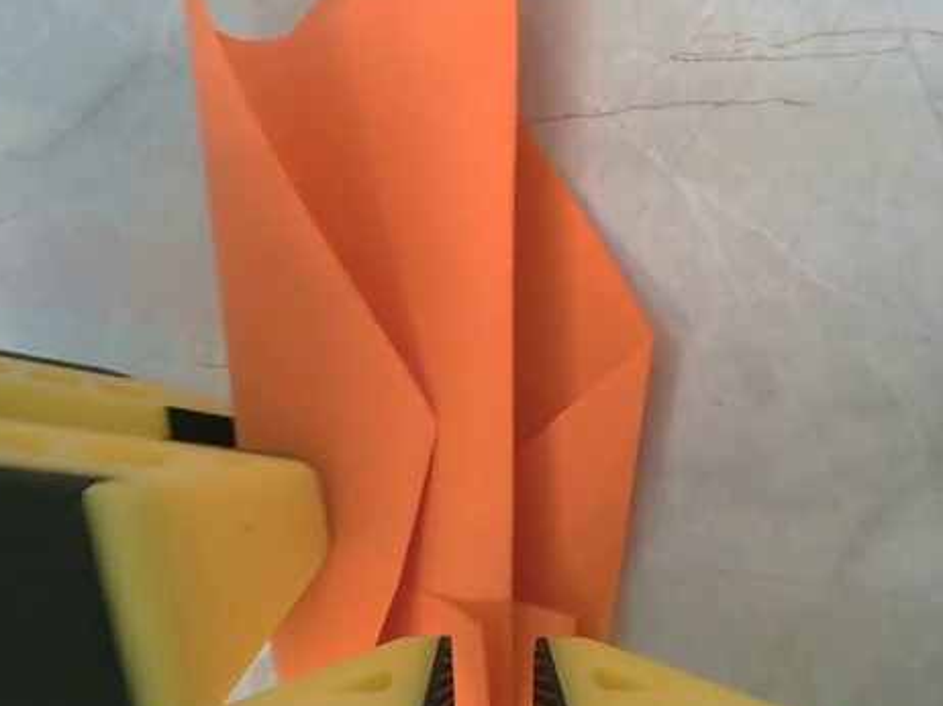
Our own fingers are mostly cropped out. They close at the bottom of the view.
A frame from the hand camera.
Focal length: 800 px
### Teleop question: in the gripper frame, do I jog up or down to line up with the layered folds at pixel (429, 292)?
up

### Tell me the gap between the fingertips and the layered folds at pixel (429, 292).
around 5.4 cm

